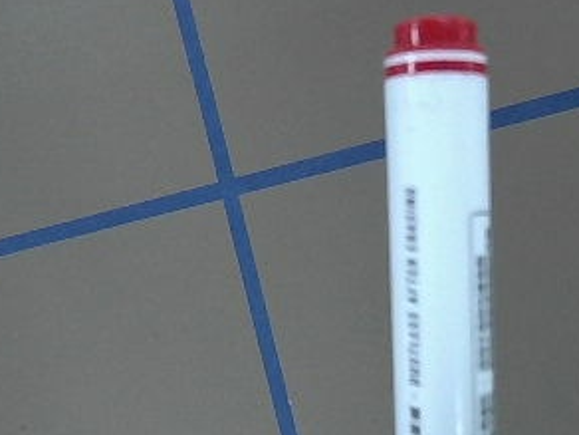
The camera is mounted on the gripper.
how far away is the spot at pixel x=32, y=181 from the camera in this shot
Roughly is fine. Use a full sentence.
The depth of the spot at pixel x=32, y=181 is 573 millimetres.
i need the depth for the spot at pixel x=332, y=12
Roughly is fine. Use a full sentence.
The camera sees the spot at pixel x=332, y=12 at a depth of 504 millimetres.
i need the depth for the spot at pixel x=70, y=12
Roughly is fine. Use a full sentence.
Measured from the camera, the spot at pixel x=70, y=12 is 555 millimetres away.
